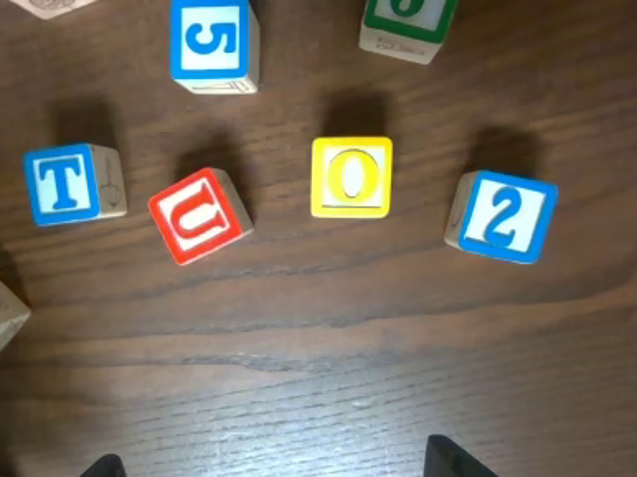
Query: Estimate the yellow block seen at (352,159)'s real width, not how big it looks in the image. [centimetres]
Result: 2.9
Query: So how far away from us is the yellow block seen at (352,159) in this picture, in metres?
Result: 0.200
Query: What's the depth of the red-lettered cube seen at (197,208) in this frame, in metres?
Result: 0.213
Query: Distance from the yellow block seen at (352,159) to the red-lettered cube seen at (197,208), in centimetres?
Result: 6.3
